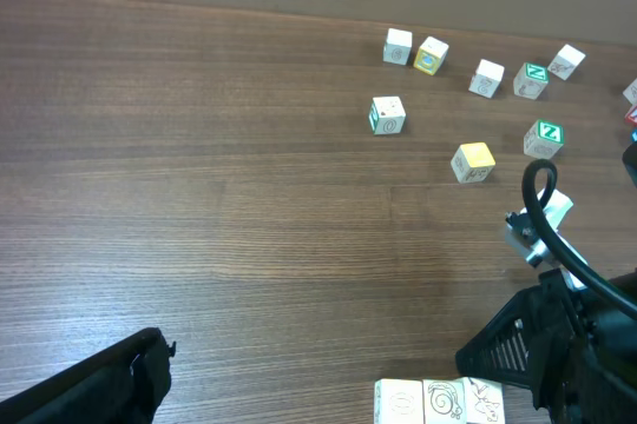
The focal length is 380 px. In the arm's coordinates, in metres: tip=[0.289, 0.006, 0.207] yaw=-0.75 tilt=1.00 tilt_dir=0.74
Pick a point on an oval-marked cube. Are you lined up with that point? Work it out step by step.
Oval-marked cube: pixel (544, 137)
Where the gripper would land, going straight down: (315, 409)
Gap right in the picture ≈ 0.236 m
Gap up in the picture ≈ 0.272 m
Picture right, in the arm's axes = (cos(yaw), sin(yaw)) = (cos(-0.75), sin(-0.75)) = (0.732, -0.682)
Picture up, in the arm's axes = (-sin(yaw), cos(yaw)) = (0.682, 0.732)
Move = gap right · picture right + gap up · picture up = 0.236 · (0.732, -0.682) + 0.272 · (0.682, 0.732) = (0.358, 0.038) m
New position = tip + move = (0.289, 0.006) + (0.358, 0.038) = (0.647, 0.044) m
Distance to move = √(0.358² + 0.038²) = 0.360 m
Lined up (within 0.02 m)? 0.360 ≥ 0.02, so no
